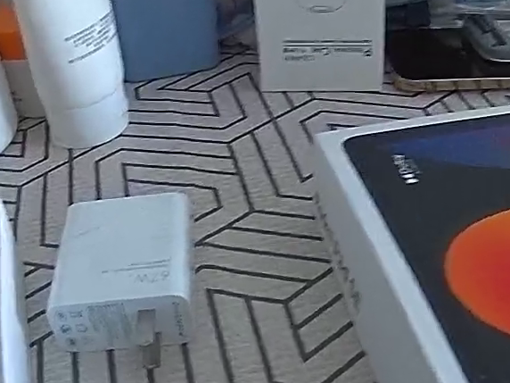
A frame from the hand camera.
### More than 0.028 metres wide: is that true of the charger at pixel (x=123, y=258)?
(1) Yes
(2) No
(1)

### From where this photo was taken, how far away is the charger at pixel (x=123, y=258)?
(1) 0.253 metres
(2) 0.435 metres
(1)

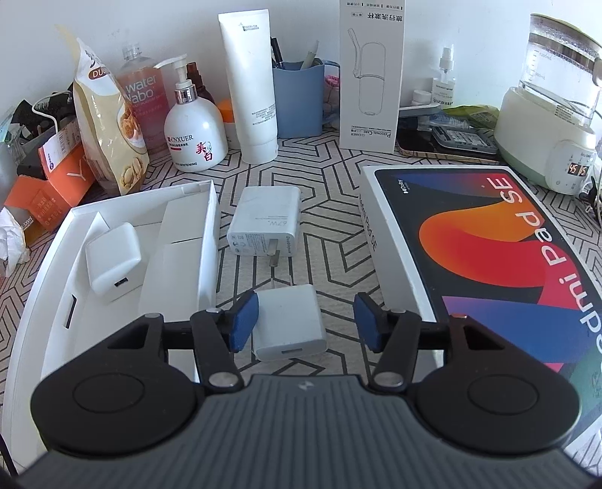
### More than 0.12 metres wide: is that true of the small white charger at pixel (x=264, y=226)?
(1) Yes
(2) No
(2)

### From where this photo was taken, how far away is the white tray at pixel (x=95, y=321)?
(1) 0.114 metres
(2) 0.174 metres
(2)

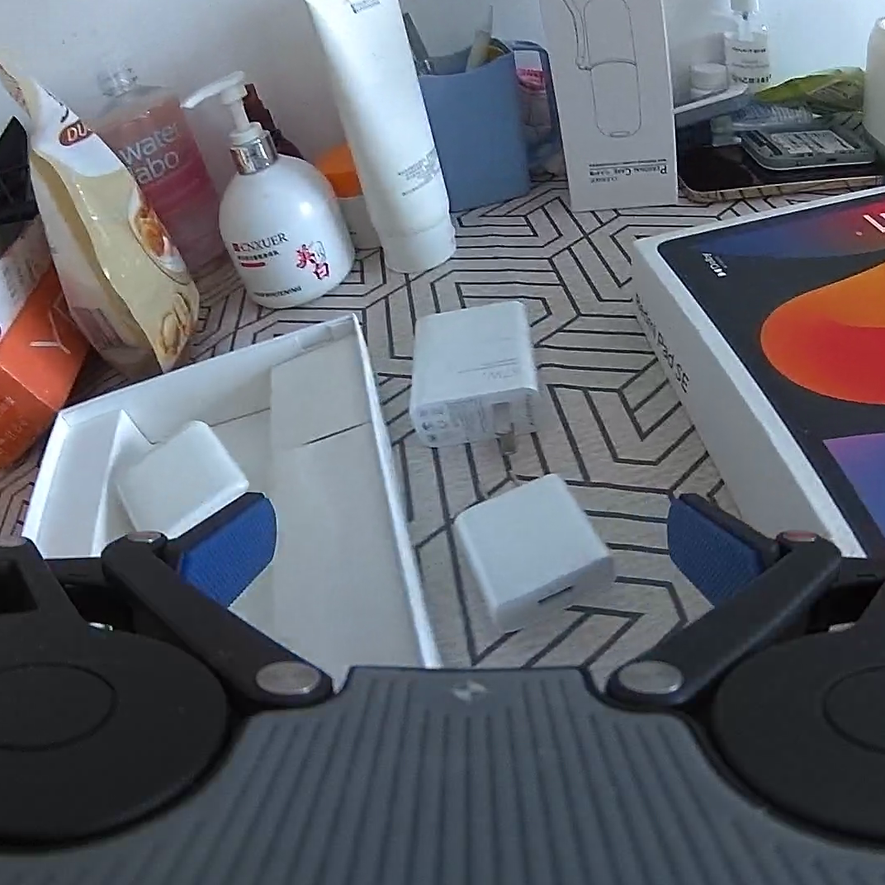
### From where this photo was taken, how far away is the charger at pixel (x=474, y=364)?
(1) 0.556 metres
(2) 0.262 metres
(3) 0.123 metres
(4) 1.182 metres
(2)

